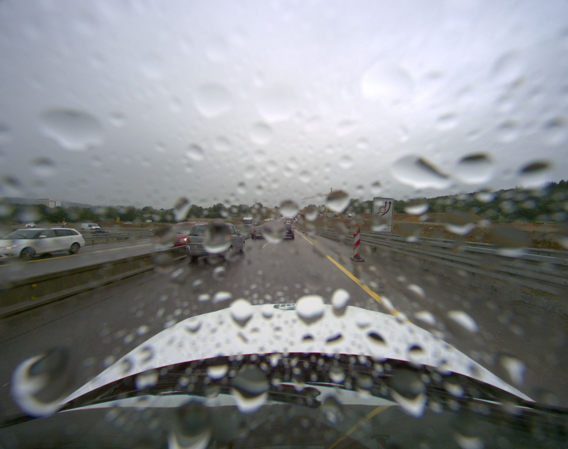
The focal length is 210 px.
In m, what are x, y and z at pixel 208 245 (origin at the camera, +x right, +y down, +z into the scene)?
(-2.98, 0.80, 7.92)

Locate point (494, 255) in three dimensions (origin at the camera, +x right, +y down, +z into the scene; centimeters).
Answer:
(457, 69, 469)

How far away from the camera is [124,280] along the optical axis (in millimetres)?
5968

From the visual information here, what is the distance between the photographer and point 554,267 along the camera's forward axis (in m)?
3.60

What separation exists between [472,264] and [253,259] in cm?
735

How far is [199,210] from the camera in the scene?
807 cm

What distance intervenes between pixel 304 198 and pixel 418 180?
29.8 metres

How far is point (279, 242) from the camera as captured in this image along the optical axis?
21977 millimetres

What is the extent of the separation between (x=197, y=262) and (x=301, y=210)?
112 feet

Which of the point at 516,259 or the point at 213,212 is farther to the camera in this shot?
the point at 213,212

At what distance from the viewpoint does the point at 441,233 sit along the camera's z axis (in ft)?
57.9

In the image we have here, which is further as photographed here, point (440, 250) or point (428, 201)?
point (428, 201)

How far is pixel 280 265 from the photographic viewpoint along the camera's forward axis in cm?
801

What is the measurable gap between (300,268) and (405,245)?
442cm

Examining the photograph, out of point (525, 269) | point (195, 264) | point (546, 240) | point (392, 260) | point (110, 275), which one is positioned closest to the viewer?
point (525, 269)

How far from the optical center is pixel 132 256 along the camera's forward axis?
6568 millimetres

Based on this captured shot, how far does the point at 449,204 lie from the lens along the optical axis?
11.2 metres

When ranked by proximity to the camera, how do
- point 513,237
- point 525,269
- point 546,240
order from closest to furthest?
point 525,269 → point 546,240 → point 513,237

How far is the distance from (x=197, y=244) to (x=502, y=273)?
8.63 metres

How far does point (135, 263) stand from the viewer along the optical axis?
663 centimetres

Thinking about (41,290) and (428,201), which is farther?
(428,201)

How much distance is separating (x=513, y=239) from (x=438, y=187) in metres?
5.37

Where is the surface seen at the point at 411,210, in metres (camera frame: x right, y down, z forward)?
(6.93, -0.72, 11.93)
